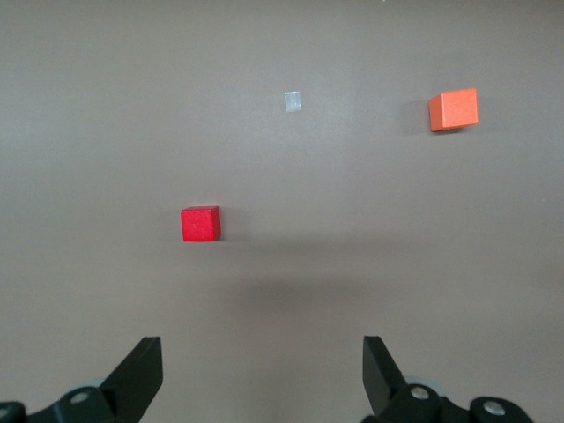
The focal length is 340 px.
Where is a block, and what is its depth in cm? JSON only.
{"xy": [453, 109], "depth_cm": 48.5}
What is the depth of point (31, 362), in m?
0.617
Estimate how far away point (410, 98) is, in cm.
52.5
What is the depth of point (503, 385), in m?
0.570
